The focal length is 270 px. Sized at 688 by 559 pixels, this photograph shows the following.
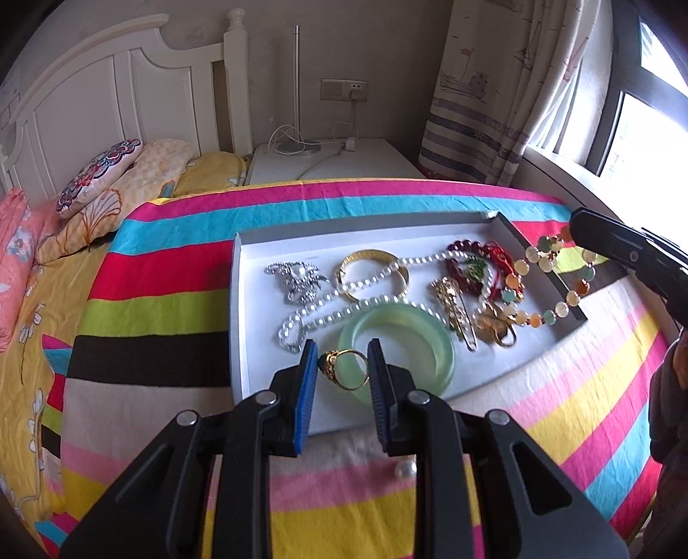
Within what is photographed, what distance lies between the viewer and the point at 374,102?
0.832 m

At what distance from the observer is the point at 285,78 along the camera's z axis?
2.313ft

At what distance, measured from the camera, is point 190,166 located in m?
0.718

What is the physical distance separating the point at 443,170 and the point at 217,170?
696 millimetres

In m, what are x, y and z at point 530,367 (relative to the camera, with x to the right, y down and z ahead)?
(0.153, 0.068, 0.169)

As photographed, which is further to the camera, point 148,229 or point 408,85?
point 408,85

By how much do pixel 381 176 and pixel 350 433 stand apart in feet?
2.230

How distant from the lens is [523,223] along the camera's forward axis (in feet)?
1.053

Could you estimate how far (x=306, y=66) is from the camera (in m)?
0.686

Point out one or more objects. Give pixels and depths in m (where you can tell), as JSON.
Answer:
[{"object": "gold ring", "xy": [344, 366]}, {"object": "striped blanket", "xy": [172, 274], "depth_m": 0.216}, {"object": "shallow white tray", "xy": [241, 300]}, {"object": "loose pearl", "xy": [406, 468], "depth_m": 0.117}, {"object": "pale green jade bangle", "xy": [400, 344]}, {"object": "pearl necklace", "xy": [365, 284]}]

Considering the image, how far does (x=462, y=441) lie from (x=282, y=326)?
141 mm

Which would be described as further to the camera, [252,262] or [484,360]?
[252,262]

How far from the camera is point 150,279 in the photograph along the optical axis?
0.210m

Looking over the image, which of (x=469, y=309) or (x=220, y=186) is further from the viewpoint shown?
(x=220, y=186)

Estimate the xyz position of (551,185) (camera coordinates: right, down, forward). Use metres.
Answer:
(0.494, -0.232, 0.452)

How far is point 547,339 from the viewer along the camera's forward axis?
0.185m

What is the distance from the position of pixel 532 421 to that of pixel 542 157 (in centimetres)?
62.5

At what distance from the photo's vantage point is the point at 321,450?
0.131 meters
